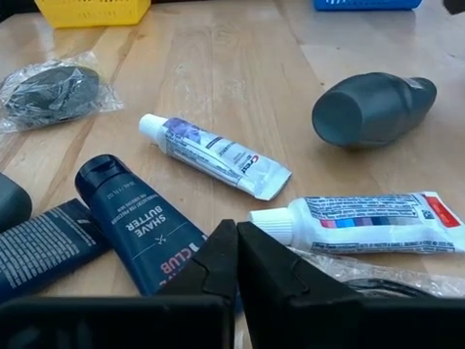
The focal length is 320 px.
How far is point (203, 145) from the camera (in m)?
0.19
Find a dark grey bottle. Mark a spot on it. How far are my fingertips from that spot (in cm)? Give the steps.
Where the fingertips would meet: at (232, 233), depth ≈ 10.9 cm
Dark grey bottle: at (375, 106), depth ≈ 17.5 cm
Ahead = object depth - fingertip depth = 17.5 - 10.9 = 6.6 cm
Right of the fingertips ≈ 8.6 cm
Down from the fingertips ≈ -5.9 cm
Straight-line distance = sqrt(ahead^2 + right^2 + down^2) = sqrt(6.6^2 + 8.6^2 + (-5.9)^2) = 12.3 cm
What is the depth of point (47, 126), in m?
0.25
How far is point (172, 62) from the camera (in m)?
0.33
